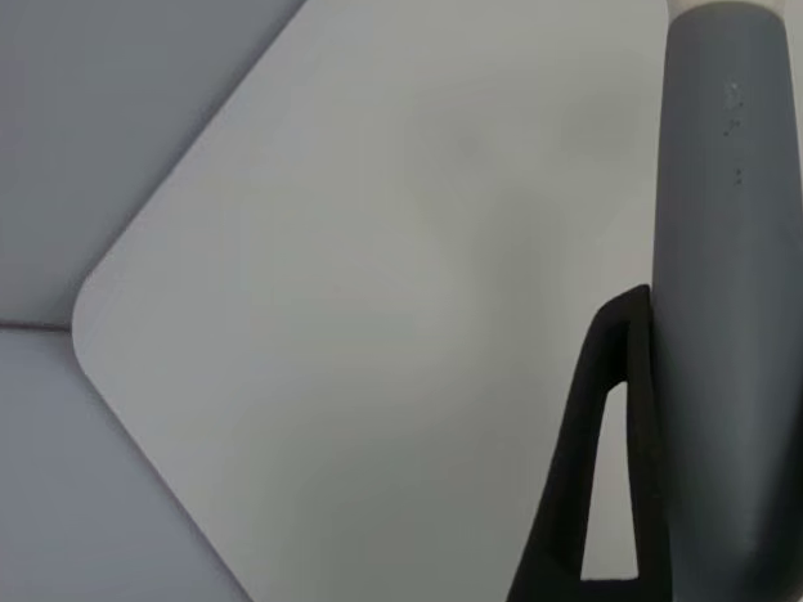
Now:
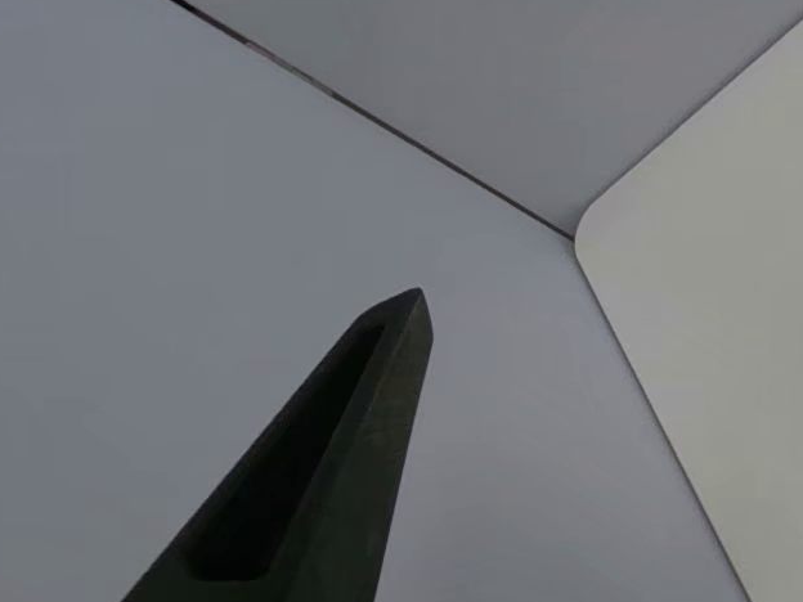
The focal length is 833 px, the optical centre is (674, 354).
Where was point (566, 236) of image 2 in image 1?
[55, 330]
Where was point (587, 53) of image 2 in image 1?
out of view
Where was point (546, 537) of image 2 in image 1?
out of view
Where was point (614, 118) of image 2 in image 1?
[67, 153]
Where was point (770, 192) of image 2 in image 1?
[346, 236]
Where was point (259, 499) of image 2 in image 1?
on the gripper
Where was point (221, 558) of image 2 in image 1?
on the gripper
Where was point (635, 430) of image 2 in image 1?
out of view
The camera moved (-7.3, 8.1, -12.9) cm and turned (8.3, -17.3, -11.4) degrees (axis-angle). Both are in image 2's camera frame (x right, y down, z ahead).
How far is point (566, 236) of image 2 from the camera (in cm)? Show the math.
Same point in image 1: (55, 330)
Lens distortion: small
Without the rotation = (55, 330) rotated by (-8.3, 17.3, 11.4) degrees = (385, 365)
Parallax in x = 385 - 566 = -181 px
Pixels from centre = 385 - 674 = -289 px
Depth = (focal length · move right - pixels from centre · move ahead) / parallax = (833 · (-7.3) - (-289) · (-12.9)) / (-181) = (-6080.9 - 3728.1) / (-181) = -9809 / (-181) = 54.2 cm
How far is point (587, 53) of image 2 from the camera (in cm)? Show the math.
Same point in image 1: out of view, so can't triangulate
Depth ≈ 44.7 cm
